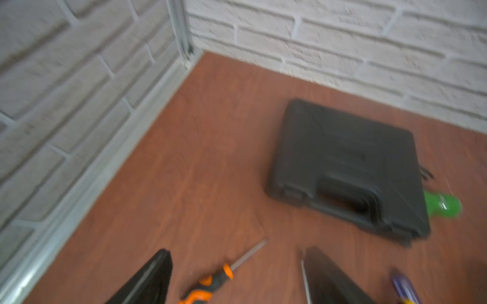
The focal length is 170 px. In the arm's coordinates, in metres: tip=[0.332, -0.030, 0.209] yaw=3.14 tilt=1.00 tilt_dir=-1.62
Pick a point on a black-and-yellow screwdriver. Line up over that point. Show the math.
Black-and-yellow screwdriver: at (203, 289)
Spot straight below the gripper: (231, 259)
Error right in the image ≈ -0.038 m
Error up in the image ≈ -0.034 m
Image right, in the arm's axes = (cos(yaw), sin(yaw)) = (cos(3.14), sin(3.14)) = (-1.000, 0.002)
Image up, in the arm's axes = (-sin(yaw), cos(yaw)) = (-0.002, -1.000)
Move = error right · image right + error up · image up = -0.038 · (-1.000, 0.002) + (-0.034) · (-0.002, -1.000) = (0.038, 0.034) m
New position = tip + move = (0.332, -0.030) + (0.038, 0.034) = (0.370, 0.004) m
Distance to move = √(0.038² + 0.034²) = 0.051 m
Lined up before moving (within 0.02 m)? 0.051 ≥ 0.02, so no
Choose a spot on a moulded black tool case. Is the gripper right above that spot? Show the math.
Moulded black tool case: at (345, 167)
Spot straight below the gripper: (231, 259)
Error right in the image ≈ 0.178 m
Error up in the image ≈ 0.117 m
Image right, in the arm's axes = (cos(yaw), sin(yaw)) = (cos(3.14), sin(3.14)) = (-1.000, 0.002)
Image up, in the arm's axes = (-sin(yaw), cos(yaw)) = (-0.002, -1.000)
Move = error right · image right + error up · image up = 0.178 · (-1.000, 0.002) + 0.117 · (-0.002, -1.000) = (-0.178, -0.117) m
New position = tip + move = (0.332, -0.030) + (-0.178, -0.117) = (0.154, -0.147) m
Distance to move = √((-0.178)² + (-0.117)²) = 0.213 m
Lined up (within 0.02 m)? 0.213 ≥ 0.02, so no
